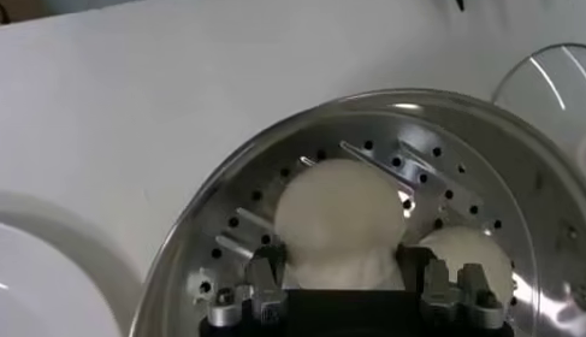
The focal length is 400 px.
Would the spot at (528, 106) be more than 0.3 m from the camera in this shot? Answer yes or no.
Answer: Yes.
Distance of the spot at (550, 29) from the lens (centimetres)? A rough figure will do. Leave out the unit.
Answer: 48
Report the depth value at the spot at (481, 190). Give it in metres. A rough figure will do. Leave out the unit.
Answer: 0.29
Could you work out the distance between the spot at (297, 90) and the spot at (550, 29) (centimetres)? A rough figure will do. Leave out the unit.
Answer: 35
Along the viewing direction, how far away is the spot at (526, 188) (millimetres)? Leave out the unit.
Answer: 275
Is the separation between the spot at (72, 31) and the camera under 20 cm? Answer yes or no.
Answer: No.
